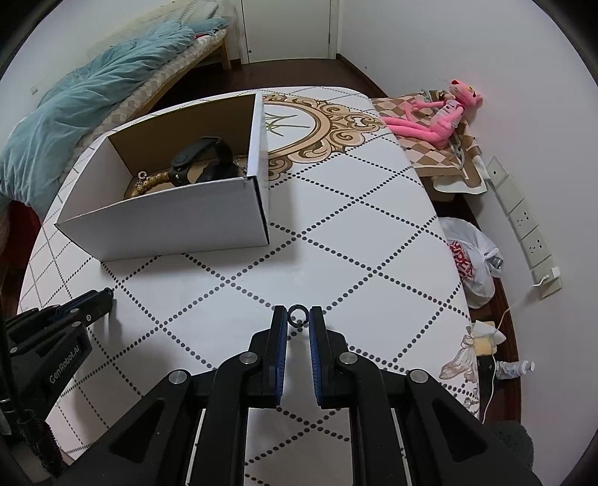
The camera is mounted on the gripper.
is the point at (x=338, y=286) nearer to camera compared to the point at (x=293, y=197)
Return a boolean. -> true
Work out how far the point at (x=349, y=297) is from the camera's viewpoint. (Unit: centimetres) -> 15.5 cm
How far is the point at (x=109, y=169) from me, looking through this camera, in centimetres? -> 17.6 cm
